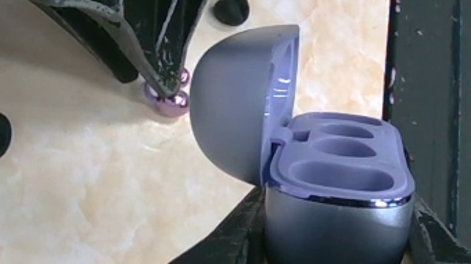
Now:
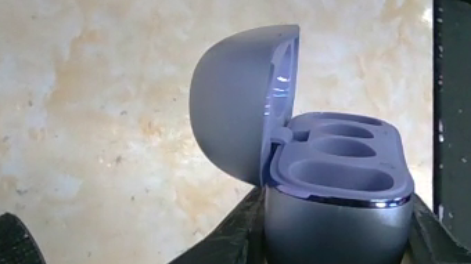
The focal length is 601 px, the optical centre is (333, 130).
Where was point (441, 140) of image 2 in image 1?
[397, 10]
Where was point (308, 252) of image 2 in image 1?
on the gripper
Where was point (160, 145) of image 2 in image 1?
out of view
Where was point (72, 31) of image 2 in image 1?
out of view
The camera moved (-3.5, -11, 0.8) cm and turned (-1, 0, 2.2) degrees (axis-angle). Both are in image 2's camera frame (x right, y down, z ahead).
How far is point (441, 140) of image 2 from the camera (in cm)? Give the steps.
Same point in image 1: (397, 10)
Lens distortion: small
Corrected for the turn = (397, 10) rotated by (1, 0, -2.2) degrees = (392, -3)
Shift in y = -3 − 140 = -143 px
Pixels from centre = -3 − 130 = -133 px
Depth = (focal length × move down − pixels from centre × move ahead) ÷ shift = (601 × (-11) − (-133) × 0.8) ÷ (-143) = (-6611 − (-106.4)) ÷ (-143) = -6504.6 ÷ (-143) = 45.5 cm
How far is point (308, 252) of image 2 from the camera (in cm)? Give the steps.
Same point in image 1: it moves with the camera, so can't triangulate
Estimated depth ≈ 10.2 cm
